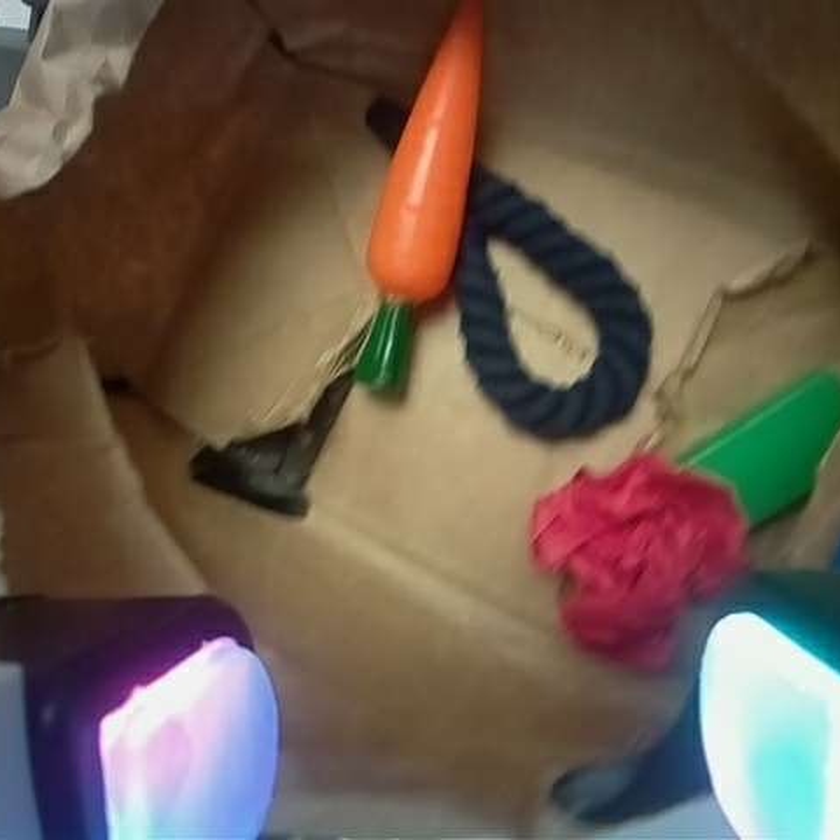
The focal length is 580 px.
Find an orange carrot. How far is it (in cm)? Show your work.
Position in the image: (426, 175)
Opposite edges: (384, 186), (466, 206)
Size in the image = √((466 - 384)² + (206 - 186)²) = 84 px
Actual size ≈ 2.8 cm
Distance = focal length · actual size / size in the image = 580 · 2.8 / 84 = 19.3 cm
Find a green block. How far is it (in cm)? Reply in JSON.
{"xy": [776, 447], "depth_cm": 17.8}
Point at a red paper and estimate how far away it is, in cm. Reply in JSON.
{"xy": [641, 552], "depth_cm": 15.6}
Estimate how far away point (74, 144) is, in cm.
13.2
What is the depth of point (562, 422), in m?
0.188
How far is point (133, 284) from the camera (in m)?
0.227
